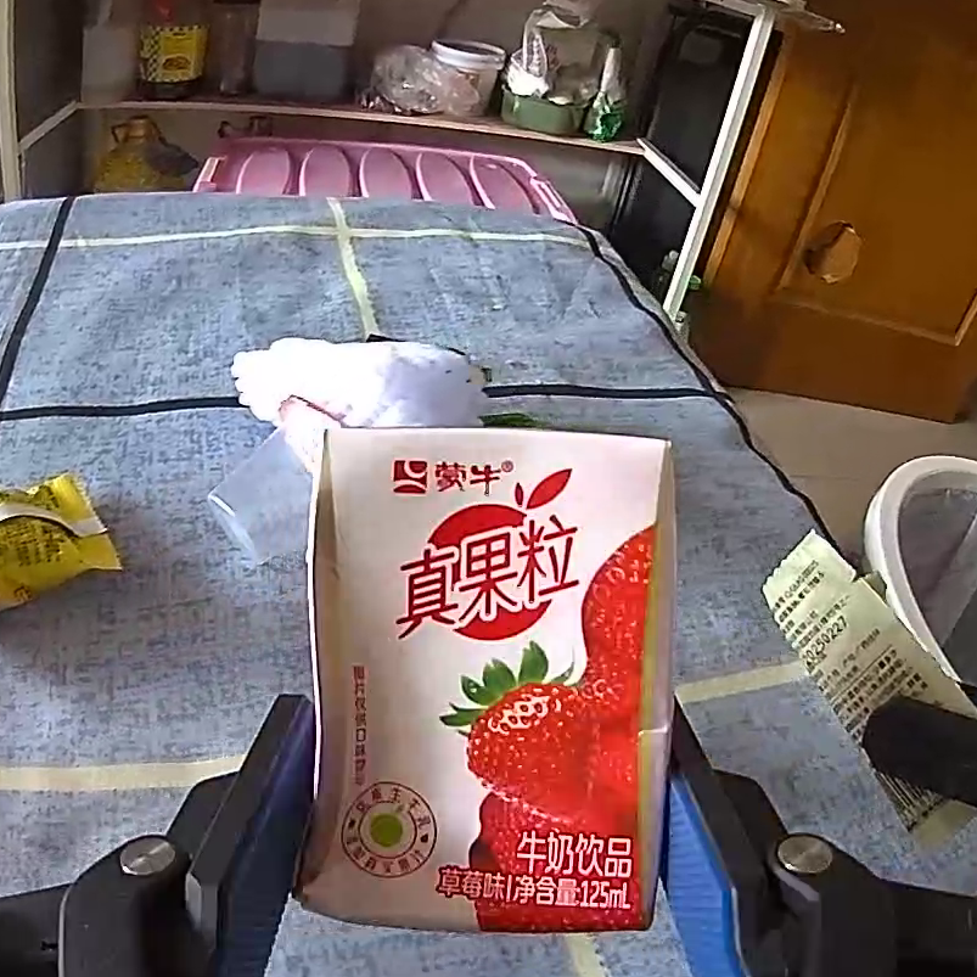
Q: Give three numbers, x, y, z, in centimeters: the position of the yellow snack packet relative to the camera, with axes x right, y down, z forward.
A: -13.3, 0.9, 18.3
